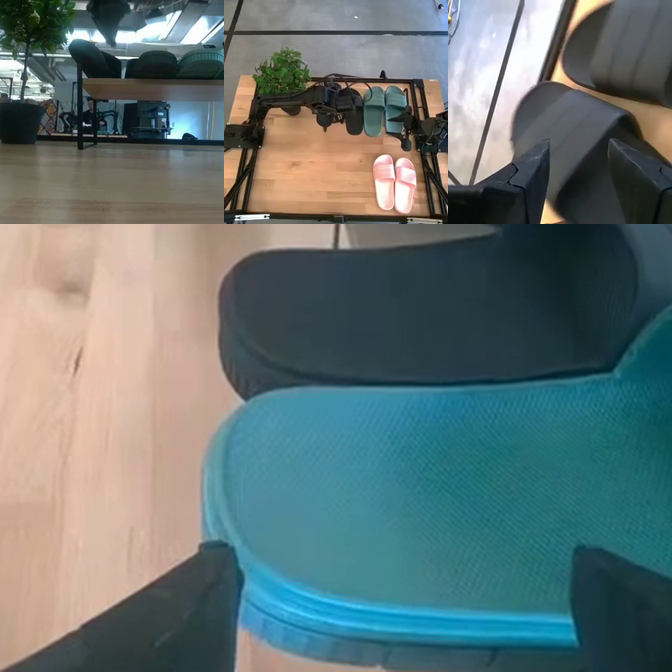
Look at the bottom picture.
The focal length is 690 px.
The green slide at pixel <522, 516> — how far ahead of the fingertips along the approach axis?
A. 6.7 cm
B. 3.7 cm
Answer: A
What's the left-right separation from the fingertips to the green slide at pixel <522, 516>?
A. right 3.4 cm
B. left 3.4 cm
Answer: A
